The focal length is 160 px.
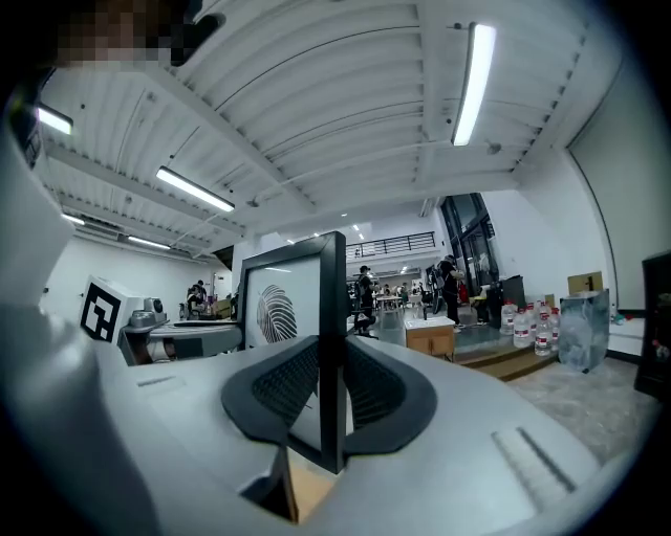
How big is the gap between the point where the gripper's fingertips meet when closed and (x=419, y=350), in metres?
2.17

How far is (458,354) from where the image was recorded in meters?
1.74

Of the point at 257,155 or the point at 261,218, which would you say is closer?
the point at 257,155

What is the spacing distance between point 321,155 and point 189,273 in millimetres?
5026

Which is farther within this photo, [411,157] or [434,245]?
[434,245]

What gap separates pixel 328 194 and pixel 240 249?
9.034ft

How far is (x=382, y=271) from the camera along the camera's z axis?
4516 millimetres

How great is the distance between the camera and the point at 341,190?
255.1 centimetres

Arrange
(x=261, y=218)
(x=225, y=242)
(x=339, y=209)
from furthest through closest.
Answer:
(x=225, y=242), (x=261, y=218), (x=339, y=209)

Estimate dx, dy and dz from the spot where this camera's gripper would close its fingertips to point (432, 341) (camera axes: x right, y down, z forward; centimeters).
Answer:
(120.3, 89.9, 154.8)

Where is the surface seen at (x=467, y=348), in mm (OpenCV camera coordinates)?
(1930, 1227, 1761)

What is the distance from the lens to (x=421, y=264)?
4354 mm

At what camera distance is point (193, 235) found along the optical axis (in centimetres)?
344.1

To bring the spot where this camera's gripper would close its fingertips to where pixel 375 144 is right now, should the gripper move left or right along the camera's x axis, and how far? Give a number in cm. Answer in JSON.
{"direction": "right", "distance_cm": 51.3}

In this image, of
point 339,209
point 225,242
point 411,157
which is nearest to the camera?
point 411,157

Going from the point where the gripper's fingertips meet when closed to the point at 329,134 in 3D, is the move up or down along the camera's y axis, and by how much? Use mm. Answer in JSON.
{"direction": "up", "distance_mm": 1512}

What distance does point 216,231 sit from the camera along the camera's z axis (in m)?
3.48

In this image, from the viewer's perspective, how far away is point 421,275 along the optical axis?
14.118 ft

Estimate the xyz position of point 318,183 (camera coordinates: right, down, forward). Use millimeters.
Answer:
(-264, -1286, 2367)

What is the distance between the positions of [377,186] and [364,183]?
0.26m

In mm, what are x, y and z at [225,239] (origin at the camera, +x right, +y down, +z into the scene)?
(-2949, -680, 3796)

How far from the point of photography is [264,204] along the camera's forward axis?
2.74 metres

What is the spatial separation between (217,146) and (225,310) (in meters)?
3.57

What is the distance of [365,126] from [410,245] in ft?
12.36

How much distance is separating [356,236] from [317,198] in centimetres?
204.3

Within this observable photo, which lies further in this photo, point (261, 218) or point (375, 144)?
point (261, 218)

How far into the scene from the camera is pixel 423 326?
5.788 ft
